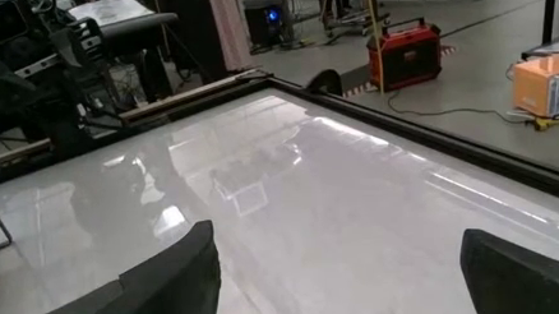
> Depth to the surface at column 147, row 179, please. (Unit: inches) Round it.
It's 23 in away.
> Compute the norm of the vector from the surface at column 354, row 28 to the surface at column 287, row 287. (Unit: inches) Round it.
Roughly 193 in in a straight line.
> From the surface at column 520, row 44, how far is the surface at column 83, row 273, in inches? Round it.
That's roughly 151 in.
> How far do you reckon the surface at column 295, row 285 is from the surface at column 410, row 207, in inches? Round it.
I get 5 in.
